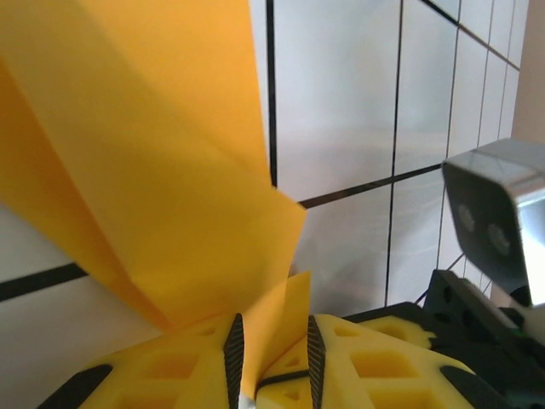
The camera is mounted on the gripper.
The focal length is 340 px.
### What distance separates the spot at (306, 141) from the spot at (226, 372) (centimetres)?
8.6 cm.

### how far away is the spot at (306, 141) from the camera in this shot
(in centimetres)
12.8 cm.

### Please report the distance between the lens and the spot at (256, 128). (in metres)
0.108 m.

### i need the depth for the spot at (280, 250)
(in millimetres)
114 mm.

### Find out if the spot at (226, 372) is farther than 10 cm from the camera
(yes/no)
No.

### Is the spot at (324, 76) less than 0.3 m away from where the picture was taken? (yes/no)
Yes.

